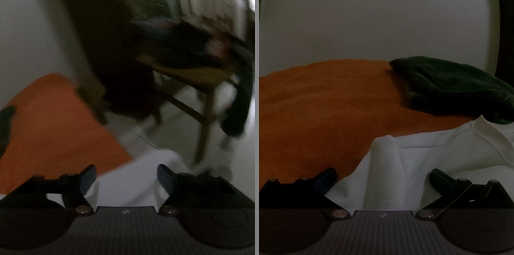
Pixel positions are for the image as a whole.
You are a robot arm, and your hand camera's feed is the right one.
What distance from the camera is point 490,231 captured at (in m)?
0.037

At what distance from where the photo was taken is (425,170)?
0.468 feet

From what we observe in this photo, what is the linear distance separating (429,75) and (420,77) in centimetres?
2.4

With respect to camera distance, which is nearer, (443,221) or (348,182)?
(443,221)

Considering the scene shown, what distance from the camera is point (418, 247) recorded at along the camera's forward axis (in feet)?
0.123

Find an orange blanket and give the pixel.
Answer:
(316, 109)

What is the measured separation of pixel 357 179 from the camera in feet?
0.392

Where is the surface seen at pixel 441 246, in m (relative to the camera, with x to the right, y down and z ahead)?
(0.020, 0.041, 0.037)

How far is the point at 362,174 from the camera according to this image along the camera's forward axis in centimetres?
12.3

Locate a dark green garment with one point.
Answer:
(459, 88)

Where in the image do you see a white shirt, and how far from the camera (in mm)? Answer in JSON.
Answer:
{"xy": [433, 157], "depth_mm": 154}

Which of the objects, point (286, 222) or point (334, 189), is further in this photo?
point (334, 189)

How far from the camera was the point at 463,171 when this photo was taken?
0.141m

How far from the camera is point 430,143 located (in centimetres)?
16.7

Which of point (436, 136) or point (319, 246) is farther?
point (436, 136)

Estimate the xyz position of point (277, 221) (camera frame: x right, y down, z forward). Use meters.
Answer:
(-0.049, 0.040, 0.041)

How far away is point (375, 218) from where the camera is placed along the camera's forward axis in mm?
56

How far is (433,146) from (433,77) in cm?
16.9

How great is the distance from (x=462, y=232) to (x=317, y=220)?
62 millimetres

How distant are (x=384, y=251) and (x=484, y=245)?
1.47 inches
